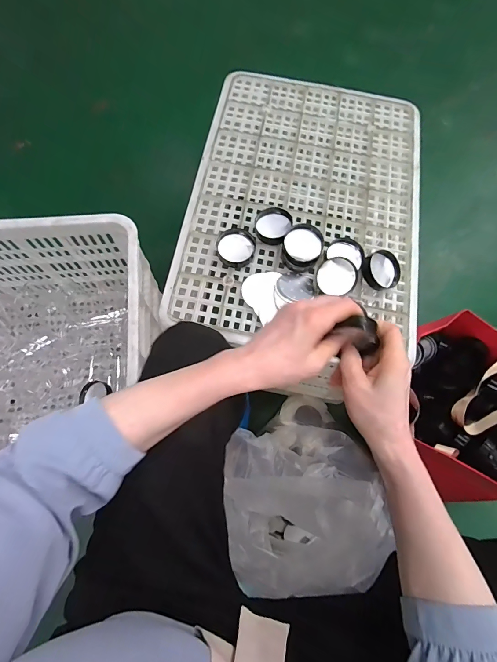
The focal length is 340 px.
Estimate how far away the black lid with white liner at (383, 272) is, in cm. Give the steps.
Edge pixels: (381, 249), (381, 290)
Actual size ≈ 7.0 cm
Size in the image = 290 - 249 = 41 px
Distance = focal length × actual size / size in the image = 340 × 7.0 / 41 = 58.0 cm
